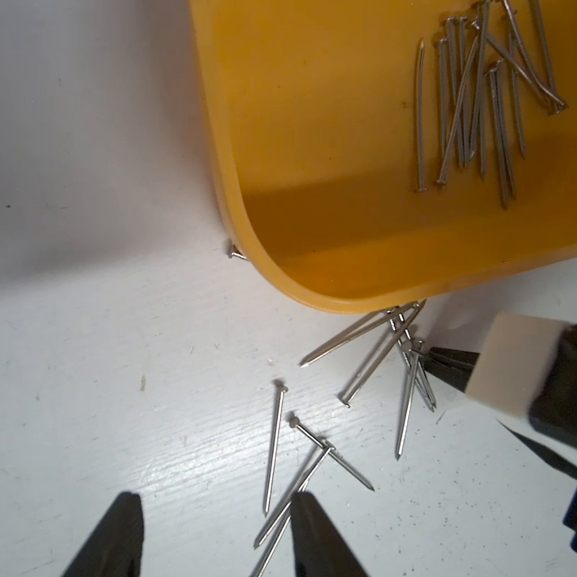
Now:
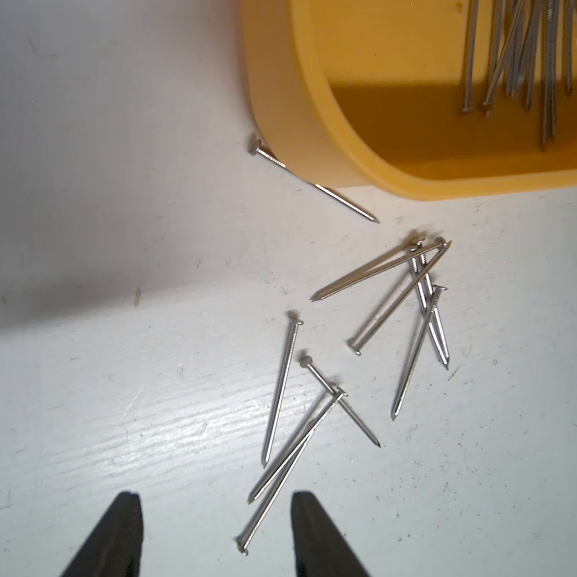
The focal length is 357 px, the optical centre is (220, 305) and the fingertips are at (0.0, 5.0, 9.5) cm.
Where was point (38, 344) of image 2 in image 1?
[66, 430]
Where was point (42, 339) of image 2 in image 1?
[69, 426]
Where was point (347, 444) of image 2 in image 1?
[341, 490]
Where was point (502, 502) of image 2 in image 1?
[508, 533]
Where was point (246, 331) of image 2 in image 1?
[238, 401]
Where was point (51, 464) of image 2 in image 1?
[83, 525]
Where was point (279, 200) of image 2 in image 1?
[257, 289]
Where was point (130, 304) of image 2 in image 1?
[137, 390]
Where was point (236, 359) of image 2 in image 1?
[232, 424]
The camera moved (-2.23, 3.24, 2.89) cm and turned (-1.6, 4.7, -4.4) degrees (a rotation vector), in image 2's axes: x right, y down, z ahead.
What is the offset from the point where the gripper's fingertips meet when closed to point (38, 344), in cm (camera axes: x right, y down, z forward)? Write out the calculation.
Same point in image 1: (66, 430)
Lens distortion: small, but non-square pixels can throw off triangulation
Depth by eye ≈ 14.7 cm
Right of the camera = (x - centre x) * depth / focal length = (38 - 220) * 14.7 / 357 = -7.5 cm
Down from the camera = (y - centre y) * depth / focal length = (344 - 305) * 14.7 / 357 = 1.6 cm
From the fingertips = (right, down, depth) - fingertips = (-7.5, 1.6, 14.7) - (0.0, 5.0, 9.5) = (-7.5, -3.4, 5.2) cm
Between the fingers? no
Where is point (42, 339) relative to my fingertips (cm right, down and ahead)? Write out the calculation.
Same point in image 1: (69, 426)
Lens distortion: small, but non-square pixels can throw off triangulation
Depth by eye ≈ 14.7 cm
Right of the camera = (x - centre x) * depth / focal length = (42 - 220) * 14.7 / 357 = -7.3 cm
Down from the camera = (y - centre y) * depth / focal length = (339 - 305) * 14.7 / 357 = 1.4 cm
From the fingertips = (right, down, depth) - fingertips = (-7.3, 1.4, 14.7) - (0.0, 5.0, 9.5) = (-7.3, -3.6, 5.2) cm
Between the fingers? no
